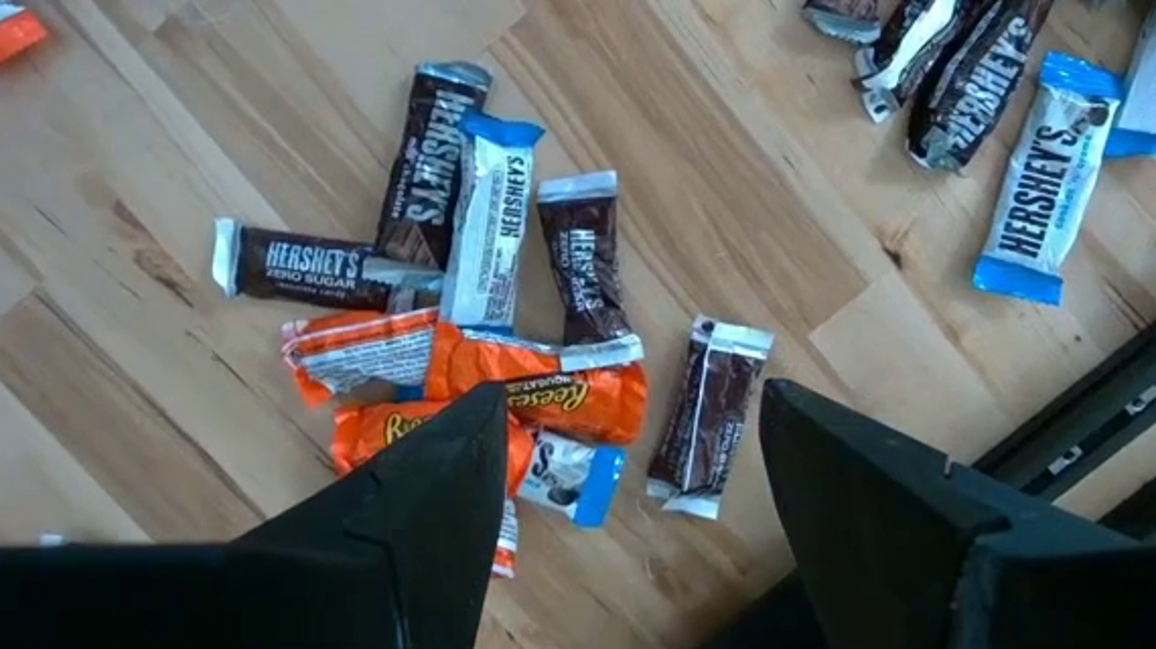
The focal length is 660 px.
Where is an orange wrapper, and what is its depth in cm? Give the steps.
Location: (585, 404)
Edges: (429, 371), (646, 398)
Size in the image = √((646 - 429)² + (398 - 371)²) = 219 px
Actual size ≈ 8.5 cm
Depth = focal length · actual size / size in the image = 660 · 8.5 / 219 = 25.6 cm
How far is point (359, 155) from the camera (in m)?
0.26
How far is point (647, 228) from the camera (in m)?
0.26
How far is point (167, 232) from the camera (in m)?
0.26
